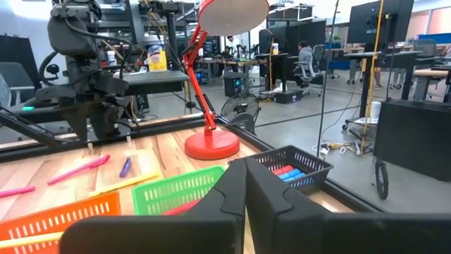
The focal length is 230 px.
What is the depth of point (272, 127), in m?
3.183
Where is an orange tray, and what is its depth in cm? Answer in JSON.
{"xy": [51, 221], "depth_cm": 30.6}
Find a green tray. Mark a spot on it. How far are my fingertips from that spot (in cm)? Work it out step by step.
Where the fingertips would meet: pixel (246, 167), depth ≈ 10.9 cm
Green tray: pixel (162, 195), depth ≈ 37.4 cm
Forward = object depth - fingertip depth = 37.4 - 10.9 = 26.5 cm
Right of the fingertips ≈ -11.2 cm
Down from the fingertips ≈ 9.0 cm
Total distance = √(forward² + right² + down²) = √(26.5² + (-11.2)² + 9.0²) = 30.1 cm
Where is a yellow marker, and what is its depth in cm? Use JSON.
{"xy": [53, 236], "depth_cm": 29.6}
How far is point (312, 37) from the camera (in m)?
4.383
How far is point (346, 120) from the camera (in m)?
2.988
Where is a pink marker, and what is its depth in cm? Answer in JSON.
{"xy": [97, 162], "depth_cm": 56.5}
